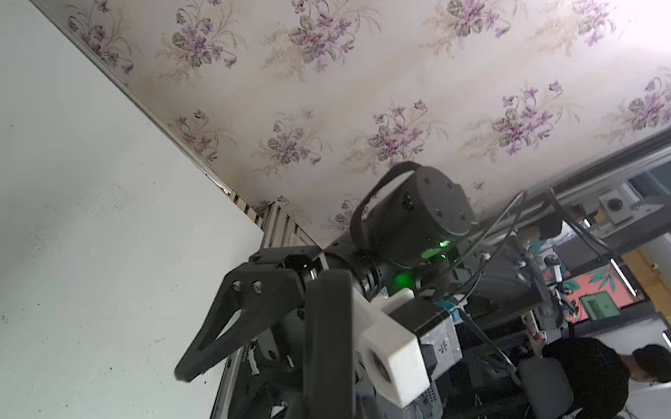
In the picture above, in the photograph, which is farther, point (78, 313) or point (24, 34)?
point (24, 34)

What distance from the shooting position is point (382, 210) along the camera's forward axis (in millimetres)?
298

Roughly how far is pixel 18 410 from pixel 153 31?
20.98 inches

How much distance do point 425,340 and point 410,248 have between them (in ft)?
0.308

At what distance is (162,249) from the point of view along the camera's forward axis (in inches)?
21.87

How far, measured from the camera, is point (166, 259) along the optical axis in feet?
1.814

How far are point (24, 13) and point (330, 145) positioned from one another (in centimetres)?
49.7

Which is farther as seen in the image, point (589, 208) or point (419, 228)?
point (589, 208)

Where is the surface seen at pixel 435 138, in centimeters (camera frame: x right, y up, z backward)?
(19.1, 12.8, -74.5)

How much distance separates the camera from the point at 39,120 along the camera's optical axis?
1.569 ft

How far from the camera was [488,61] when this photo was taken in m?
0.655

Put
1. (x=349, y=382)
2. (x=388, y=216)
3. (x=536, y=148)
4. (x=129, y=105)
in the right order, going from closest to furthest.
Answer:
(x=349, y=382) < (x=388, y=216) < (x=129, y=105) < (x=536, y=148)

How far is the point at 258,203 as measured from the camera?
2.795ft

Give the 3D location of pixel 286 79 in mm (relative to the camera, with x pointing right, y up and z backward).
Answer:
(-87, 218, -689)

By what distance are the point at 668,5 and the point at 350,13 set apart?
48.7 cm

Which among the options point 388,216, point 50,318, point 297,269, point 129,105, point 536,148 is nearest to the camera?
point 297,269

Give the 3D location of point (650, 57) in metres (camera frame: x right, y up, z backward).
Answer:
(0.517, 0.234, -0.634)

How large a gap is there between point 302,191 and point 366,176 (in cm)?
13.9

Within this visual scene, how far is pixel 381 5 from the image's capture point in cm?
61.1

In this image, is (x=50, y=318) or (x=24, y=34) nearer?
(x=50, y=318)

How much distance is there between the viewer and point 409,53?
2.145 feet

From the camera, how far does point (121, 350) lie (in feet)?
1.479

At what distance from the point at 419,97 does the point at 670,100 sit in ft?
1.410
